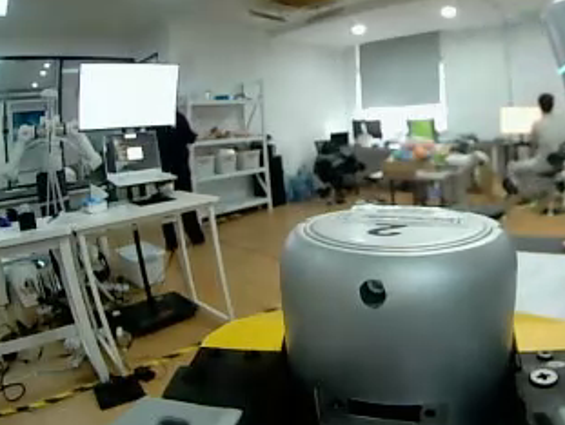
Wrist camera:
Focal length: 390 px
(1) what's the real distance the probe at (398, 364) to the surface at (318, 137)
Round it.
Solution: about 6.0 metres
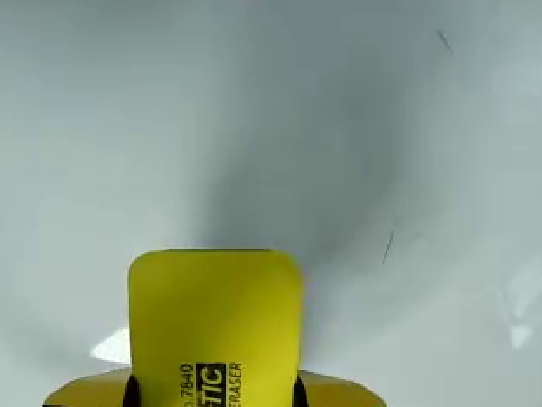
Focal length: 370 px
(2) what's the real distance the yellow eraser at (216, 313) to the surface at (490, 350)
Round it.
Solution: about 0.2 metres
